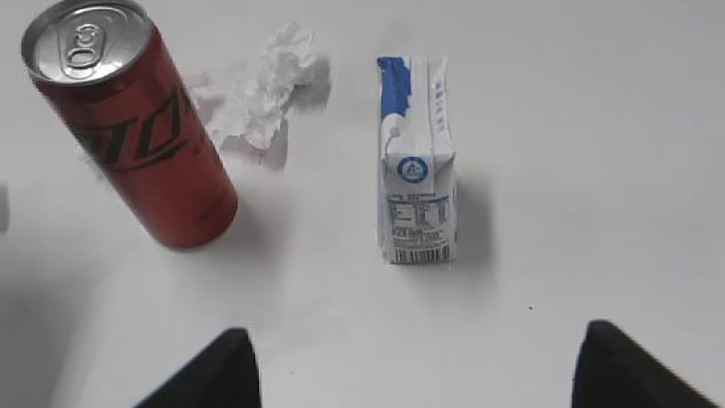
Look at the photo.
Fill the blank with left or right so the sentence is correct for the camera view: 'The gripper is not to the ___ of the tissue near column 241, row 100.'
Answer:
left
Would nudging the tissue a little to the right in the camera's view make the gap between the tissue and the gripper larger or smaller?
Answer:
smaller
